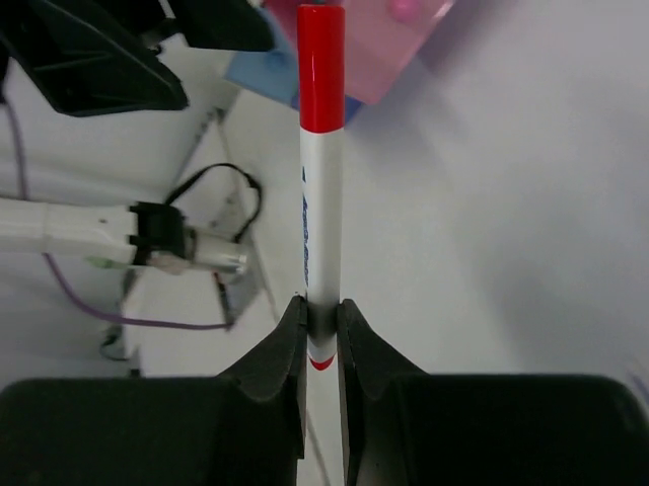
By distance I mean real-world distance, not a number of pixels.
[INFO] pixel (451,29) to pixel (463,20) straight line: 0.014 meters
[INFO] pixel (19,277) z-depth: 1.011 meters
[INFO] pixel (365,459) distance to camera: 0.061 meters
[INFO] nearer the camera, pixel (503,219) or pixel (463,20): pixel (503,219)
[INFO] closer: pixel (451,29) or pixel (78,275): pixel (451,29)
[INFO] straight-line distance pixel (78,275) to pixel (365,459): 1.223 meters
